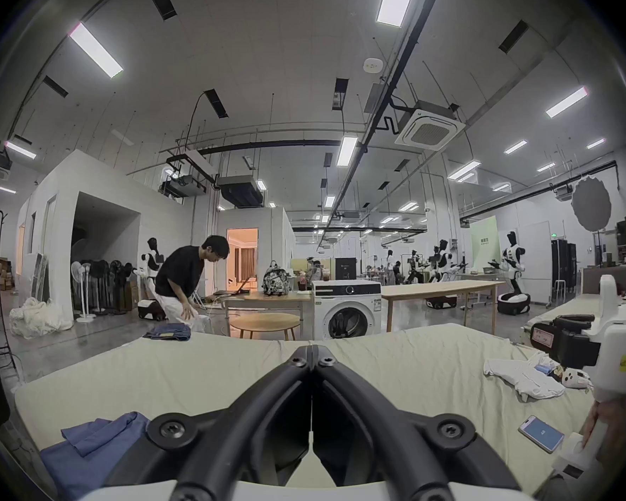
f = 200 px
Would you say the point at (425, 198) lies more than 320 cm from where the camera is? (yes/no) yes
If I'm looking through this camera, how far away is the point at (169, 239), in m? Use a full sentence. The range from the camera to the point at (169, 239) is 4.989 m.
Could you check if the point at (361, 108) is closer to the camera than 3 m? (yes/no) no
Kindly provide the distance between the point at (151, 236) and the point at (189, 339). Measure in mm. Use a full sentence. The straight-line distance between the point at (151, 236) and the point at (189, 339) is 4923 mm.
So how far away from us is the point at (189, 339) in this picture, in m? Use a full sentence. Relative to the camera, the point at (189, 339) sits at a depth of 0.915 m.
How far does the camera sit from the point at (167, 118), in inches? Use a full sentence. From the viewpoint of this photo, the point at (167, 118) is 157.6 in away.
